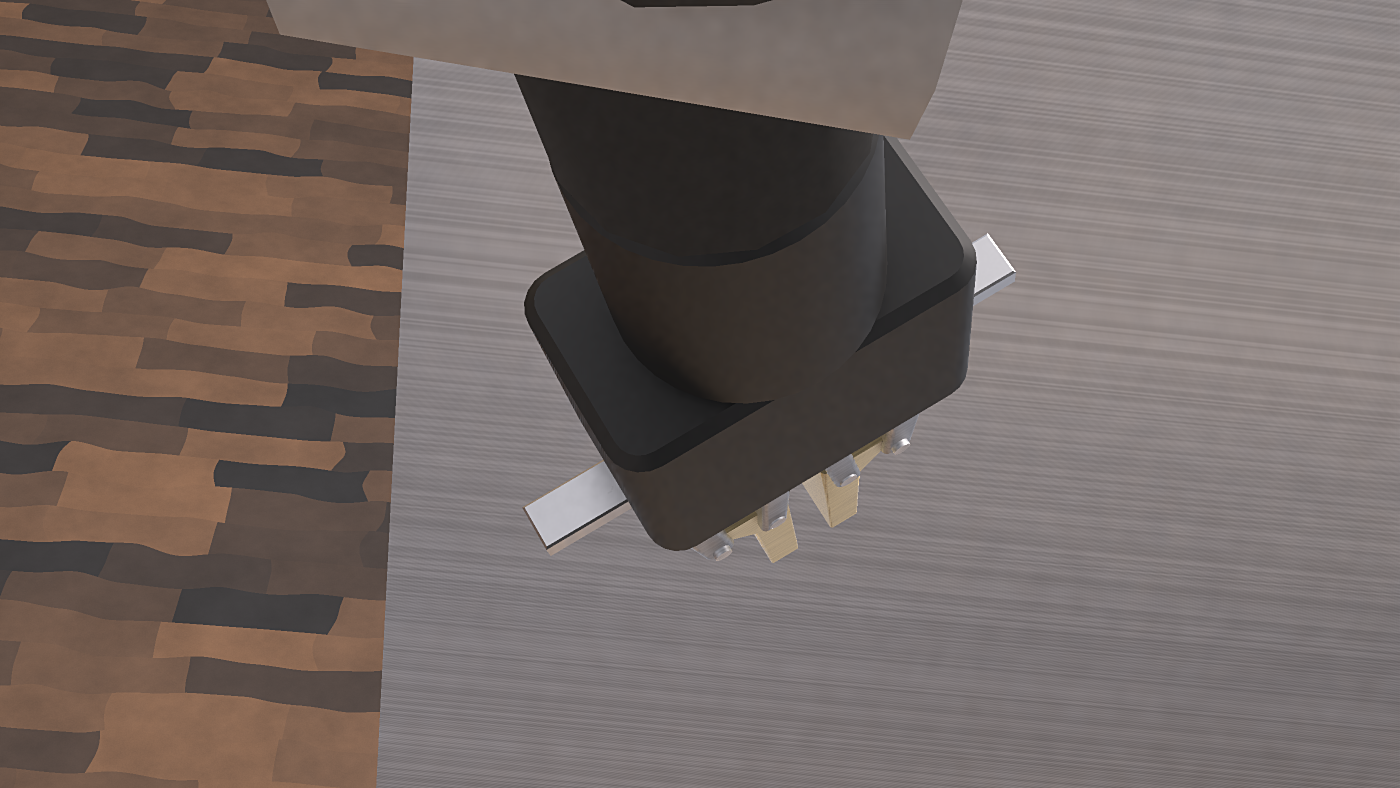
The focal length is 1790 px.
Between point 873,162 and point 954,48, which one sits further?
point 954,48

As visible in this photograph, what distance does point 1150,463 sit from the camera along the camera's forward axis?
2.378 feet

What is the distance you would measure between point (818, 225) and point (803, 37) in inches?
3.06

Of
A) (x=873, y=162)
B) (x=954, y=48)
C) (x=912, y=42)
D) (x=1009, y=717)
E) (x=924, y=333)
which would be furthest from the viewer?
(x=1009, y=717)

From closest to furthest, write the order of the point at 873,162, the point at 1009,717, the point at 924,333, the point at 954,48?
the point at 873,162, the point at 924,333, the point at 954,48, the point at 1009,717

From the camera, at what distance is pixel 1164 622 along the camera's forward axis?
2.571ft

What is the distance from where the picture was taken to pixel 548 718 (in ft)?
2.67

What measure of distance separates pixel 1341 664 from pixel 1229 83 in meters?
0.31

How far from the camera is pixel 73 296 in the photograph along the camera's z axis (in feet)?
6.42

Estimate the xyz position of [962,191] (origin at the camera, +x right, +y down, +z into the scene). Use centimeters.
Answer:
(9.4, -7.3, 64.1)

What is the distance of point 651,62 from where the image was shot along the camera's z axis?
19.2 centimetres

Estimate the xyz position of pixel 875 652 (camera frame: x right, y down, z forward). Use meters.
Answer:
(0.078, 0.115, 0.791)

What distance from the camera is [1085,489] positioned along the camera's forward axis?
733 mm

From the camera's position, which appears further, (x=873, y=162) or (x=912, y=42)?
(x=873, y=162)

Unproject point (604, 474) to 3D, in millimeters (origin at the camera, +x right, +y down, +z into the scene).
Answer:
(-20, 17, 382)

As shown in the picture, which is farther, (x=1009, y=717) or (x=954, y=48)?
(x=1009, y=717)

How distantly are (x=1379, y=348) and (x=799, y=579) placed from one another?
25.1 cm

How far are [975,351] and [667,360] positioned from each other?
0.40 m

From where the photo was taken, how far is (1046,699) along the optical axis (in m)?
0.81

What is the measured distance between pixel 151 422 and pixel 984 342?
131.5cm

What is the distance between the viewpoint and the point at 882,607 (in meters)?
0.77

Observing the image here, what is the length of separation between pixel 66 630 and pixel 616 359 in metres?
1.39

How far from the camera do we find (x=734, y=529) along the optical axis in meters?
0.42
